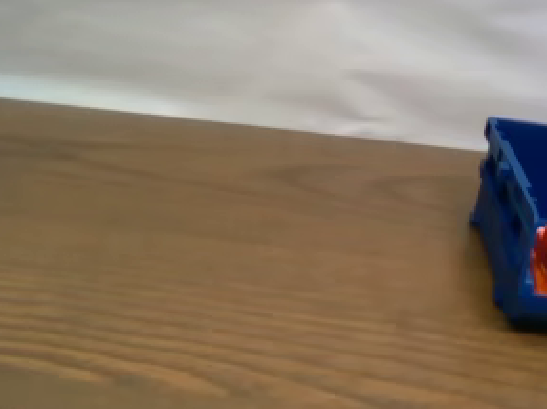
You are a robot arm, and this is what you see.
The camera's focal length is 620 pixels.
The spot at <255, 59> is 2.5 in above the table.
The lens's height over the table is 9.7 in.
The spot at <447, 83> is 2.4 in above the table.
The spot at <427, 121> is 0.8 in above the table.
